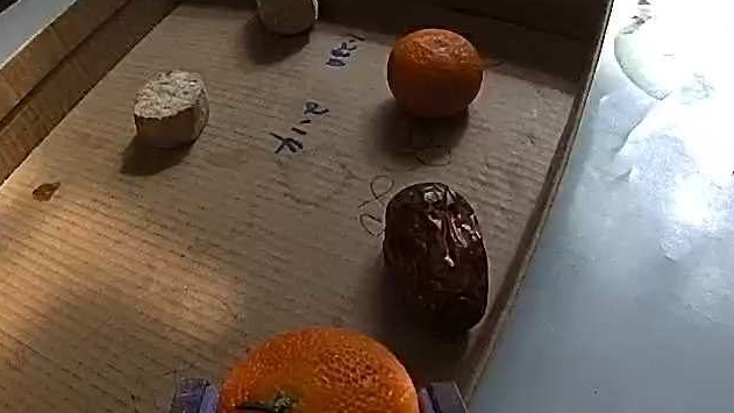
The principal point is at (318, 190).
Report the vector from the camera to the wrinkled red date as three numbers in centimeters, with axes x forward, y left, z up. Answer: (18.8, -3.3, -1.0)
